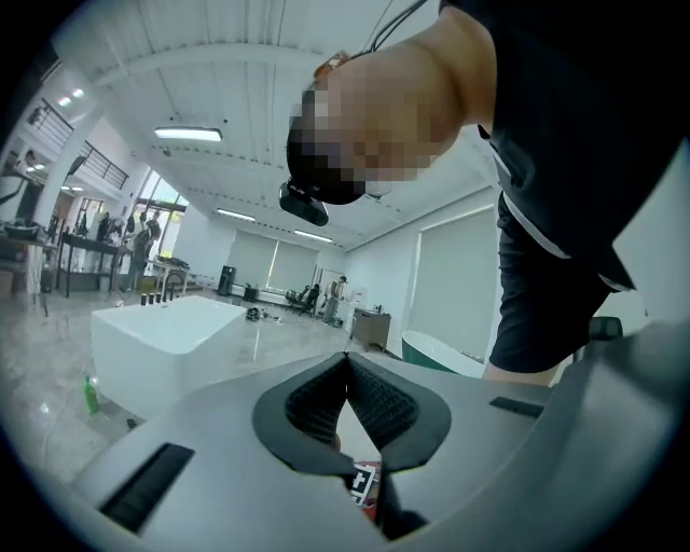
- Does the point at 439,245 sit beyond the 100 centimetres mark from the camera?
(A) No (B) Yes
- (B)
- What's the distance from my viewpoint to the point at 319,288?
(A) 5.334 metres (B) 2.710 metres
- (A)
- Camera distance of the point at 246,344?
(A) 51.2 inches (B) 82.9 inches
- (B)
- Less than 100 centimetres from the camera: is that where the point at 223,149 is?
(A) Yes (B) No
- (B)
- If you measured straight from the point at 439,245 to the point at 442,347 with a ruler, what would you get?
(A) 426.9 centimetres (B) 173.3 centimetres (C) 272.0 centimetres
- (B)
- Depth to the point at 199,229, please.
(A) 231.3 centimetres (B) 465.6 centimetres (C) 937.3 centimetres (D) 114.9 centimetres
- (B)
